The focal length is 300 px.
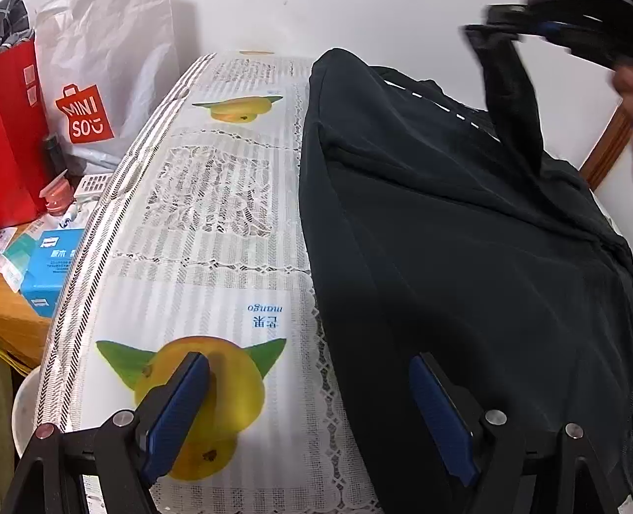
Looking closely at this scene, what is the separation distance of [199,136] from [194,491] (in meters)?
0.23

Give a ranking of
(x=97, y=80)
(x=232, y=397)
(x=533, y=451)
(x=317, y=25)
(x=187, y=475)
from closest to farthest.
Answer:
(x=533, y=451) → (x=187, y=475) → (x=232, y=397) → (x=97, y=80) → (x=317, y=25)

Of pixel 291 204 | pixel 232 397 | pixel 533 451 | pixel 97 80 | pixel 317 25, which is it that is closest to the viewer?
pixel 533 451

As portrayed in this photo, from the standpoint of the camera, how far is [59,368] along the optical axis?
0.10m

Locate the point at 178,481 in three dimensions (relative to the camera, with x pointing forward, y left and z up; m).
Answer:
(0.083, 0.052, -0.084)

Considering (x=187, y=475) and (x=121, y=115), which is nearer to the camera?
(x=187, y=475)

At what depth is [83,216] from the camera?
324 mm

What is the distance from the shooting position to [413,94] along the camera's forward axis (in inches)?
13.63

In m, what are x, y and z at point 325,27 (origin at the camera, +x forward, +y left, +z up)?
(0.380, -0.016, 0.363)

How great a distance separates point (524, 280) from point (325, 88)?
24.9 cm

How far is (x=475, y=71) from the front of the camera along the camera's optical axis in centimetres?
43.2

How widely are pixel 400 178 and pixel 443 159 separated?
5.9 centimetres

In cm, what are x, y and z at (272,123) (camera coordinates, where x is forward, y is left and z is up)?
(24.5, 3.8, 11.6)

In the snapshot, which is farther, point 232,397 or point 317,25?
point 317,25

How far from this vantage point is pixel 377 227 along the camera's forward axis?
0.18 m

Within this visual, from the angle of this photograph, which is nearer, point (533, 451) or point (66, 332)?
point (533, 451)

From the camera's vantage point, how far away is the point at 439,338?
138 mm

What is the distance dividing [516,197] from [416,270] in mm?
182

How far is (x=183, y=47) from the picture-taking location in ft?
1.23

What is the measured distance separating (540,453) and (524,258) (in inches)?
7.36

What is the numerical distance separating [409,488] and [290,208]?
0.535 ft

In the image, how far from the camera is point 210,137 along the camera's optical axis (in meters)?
0.22

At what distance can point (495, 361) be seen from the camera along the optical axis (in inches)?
5.23
